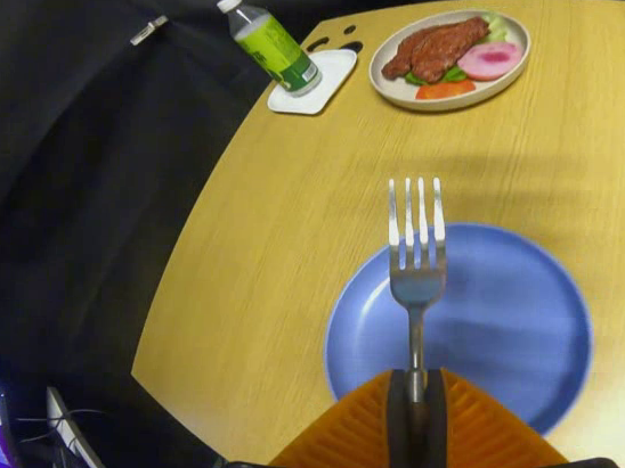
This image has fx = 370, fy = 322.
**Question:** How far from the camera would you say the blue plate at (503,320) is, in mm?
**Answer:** Roughly 235 millimetres from the viewpoint.

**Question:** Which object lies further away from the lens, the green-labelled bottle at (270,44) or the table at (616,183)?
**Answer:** The green-labelled bottle is the more distant one.

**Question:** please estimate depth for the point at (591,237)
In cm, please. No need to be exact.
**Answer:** Around 22 centimetres.

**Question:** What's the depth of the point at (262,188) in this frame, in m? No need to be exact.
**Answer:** It's 0.48 metres away.

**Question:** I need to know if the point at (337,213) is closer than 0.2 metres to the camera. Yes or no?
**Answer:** no

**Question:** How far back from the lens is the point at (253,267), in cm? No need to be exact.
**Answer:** The camera is 42 centimetres from the point at (253,267).

